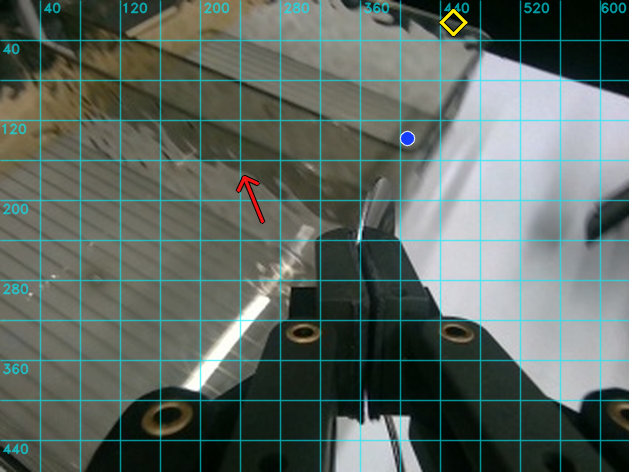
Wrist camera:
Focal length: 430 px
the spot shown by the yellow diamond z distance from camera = 30.9cm
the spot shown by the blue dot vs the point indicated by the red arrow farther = The spot shown by the blue dot
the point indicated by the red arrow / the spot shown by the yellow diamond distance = 20.1cm
